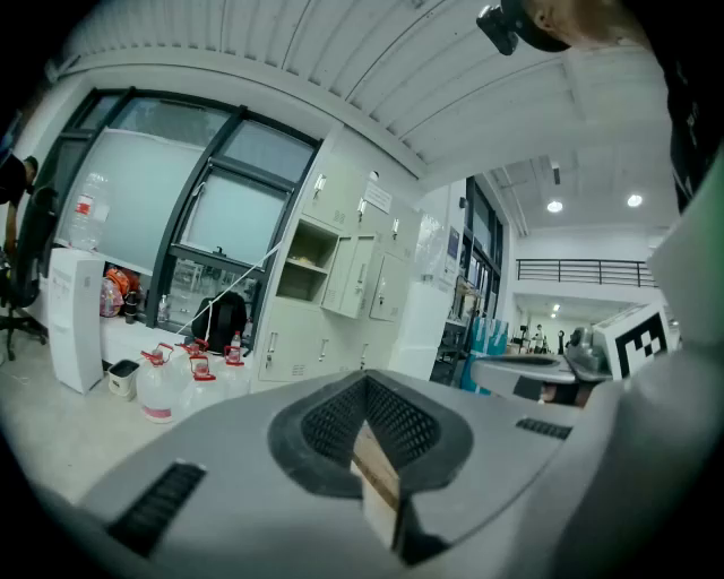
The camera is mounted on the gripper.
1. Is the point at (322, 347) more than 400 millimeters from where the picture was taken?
Yep
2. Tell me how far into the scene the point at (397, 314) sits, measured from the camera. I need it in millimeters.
From the viewpoint of this photo, the point at (397, 314) is 1222 millimeters away.
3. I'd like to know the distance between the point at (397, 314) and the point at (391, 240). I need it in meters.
Measured point to point, the point at (397, 314) and the point at (391, 240) are 0.538 meters apart.
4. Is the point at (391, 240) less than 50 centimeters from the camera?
Nope
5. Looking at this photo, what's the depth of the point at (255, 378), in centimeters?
In this image, the depth of the point at (255, 378) is roughly 73.2 centimeters.
